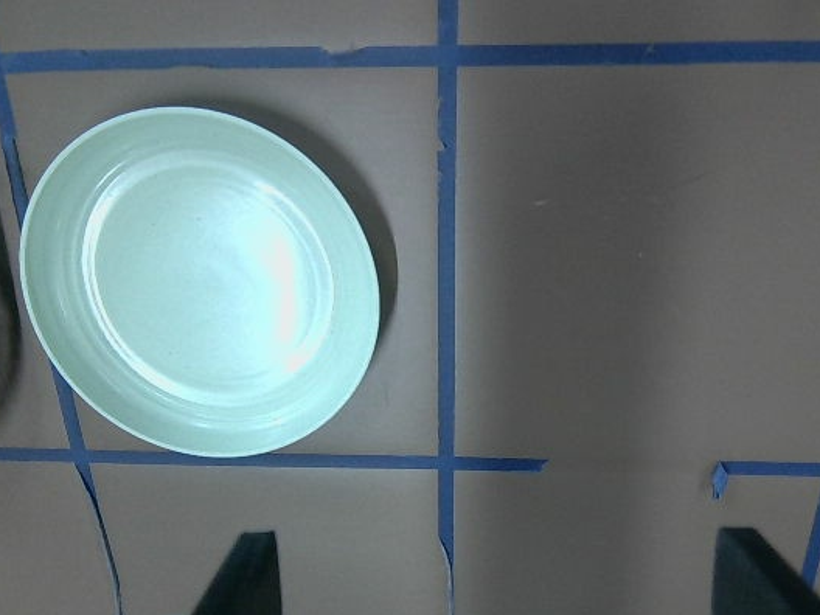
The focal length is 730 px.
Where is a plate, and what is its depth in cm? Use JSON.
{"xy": [198, 267], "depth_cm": 40.8}
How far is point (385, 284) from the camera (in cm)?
41.1
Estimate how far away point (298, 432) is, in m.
0.42
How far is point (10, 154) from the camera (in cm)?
39.4
